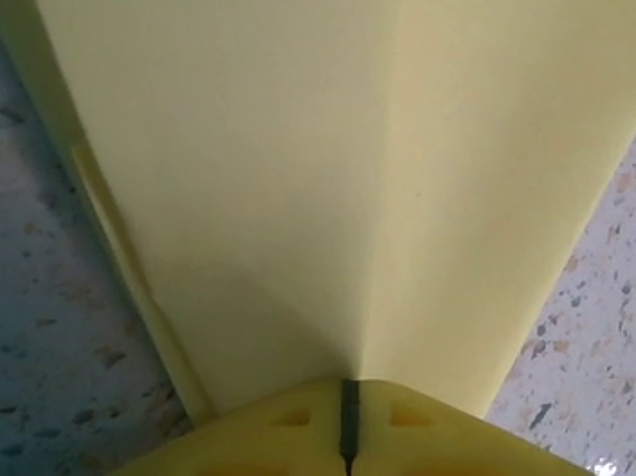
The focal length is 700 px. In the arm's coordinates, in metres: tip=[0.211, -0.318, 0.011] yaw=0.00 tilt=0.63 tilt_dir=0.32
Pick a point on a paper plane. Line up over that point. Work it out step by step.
Paper plane: pixel (359, 36)
Where the gripper would land: (347, 416)
Error right in the picture ≈ 0.001 m
Error up in the picture ≈ 0.050 m
Picture right, in the arm's axes = (cos(yaw), sin(yaw)) = (cos(0.00), sin(0.00)) = (1.000, 0.000)
Picture up, in the arm's axes = (-sin(yaw), cos(yaw)) = (0.000, 1.000)
Move = error right * picture right + error up * picture up = 0.001 * (1.000, 0.000) + 0.050 * (0.000, 1.000) = (0.001, 0.050) m
Target = tip + move = (0.211, -0.318) + (0.001, 0.050) = (0.212, -0.268) m
Length of the move = sqrt(0.001^2 + 0.050^2) = 0.050 m
Lined up before the move (within 0.02 m)? 0.050 >= 0.02, so no
